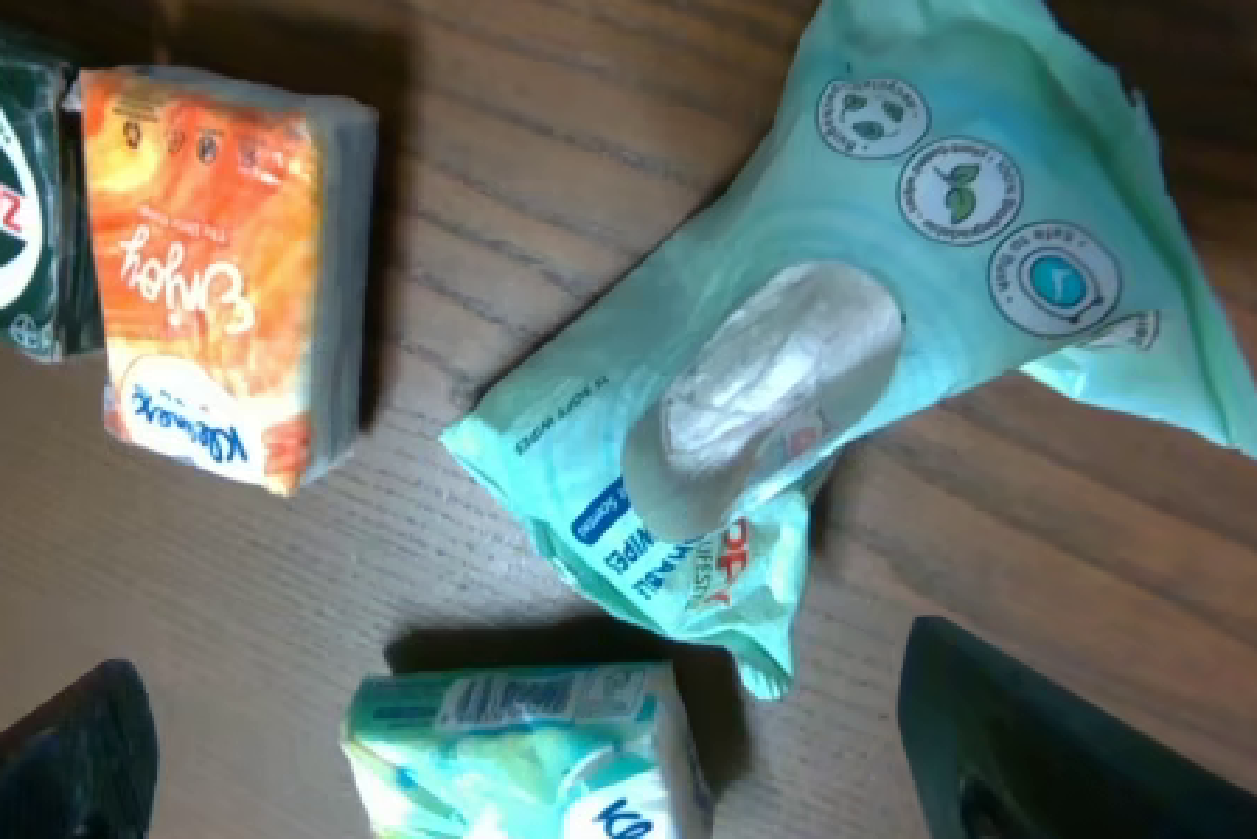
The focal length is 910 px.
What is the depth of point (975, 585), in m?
0.17
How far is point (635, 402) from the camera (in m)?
0.14
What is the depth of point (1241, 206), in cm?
13.4
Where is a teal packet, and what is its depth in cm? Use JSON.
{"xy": [935, 248], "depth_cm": 11.2}
